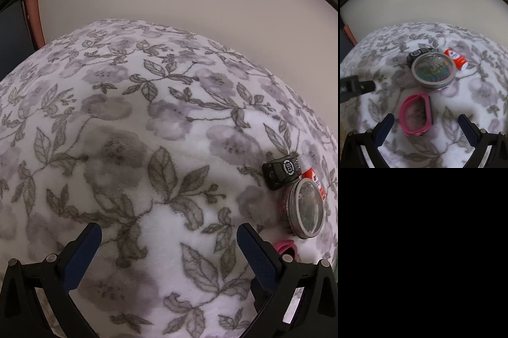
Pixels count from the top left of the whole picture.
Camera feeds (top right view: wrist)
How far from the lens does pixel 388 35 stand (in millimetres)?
295

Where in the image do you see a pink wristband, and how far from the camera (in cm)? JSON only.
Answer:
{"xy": [417, 115], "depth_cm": 11.7}

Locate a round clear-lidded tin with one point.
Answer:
(434, 70)

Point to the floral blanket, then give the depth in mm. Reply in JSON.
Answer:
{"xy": [479, 93], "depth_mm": 119}

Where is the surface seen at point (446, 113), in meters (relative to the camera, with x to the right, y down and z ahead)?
(0.035, 0.044, 0.112)

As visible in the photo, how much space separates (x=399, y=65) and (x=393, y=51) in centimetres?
7.7

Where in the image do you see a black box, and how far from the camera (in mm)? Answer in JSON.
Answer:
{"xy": [420, 54], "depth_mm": 145}

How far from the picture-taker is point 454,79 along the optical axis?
0.14 metres

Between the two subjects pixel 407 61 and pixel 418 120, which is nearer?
pixel 418 120

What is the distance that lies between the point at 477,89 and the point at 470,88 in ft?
0.06

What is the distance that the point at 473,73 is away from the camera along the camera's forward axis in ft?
0.46

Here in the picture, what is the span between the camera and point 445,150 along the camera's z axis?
0.08 m

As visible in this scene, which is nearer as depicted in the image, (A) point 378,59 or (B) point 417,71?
(B) point 417,71

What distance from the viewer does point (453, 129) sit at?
3.86 inches

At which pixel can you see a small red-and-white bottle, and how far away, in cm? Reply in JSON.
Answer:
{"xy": [456, 59], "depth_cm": 14.0}

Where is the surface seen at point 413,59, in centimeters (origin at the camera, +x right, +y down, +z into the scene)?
(-2.1, -4.7, 14.5)

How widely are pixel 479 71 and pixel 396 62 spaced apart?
0.19 metres

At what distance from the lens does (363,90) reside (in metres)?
0.09

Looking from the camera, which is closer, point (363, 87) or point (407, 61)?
point (363, 87)

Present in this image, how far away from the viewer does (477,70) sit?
0.14 m

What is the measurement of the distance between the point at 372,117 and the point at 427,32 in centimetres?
30.4

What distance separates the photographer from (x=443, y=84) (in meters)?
0.10
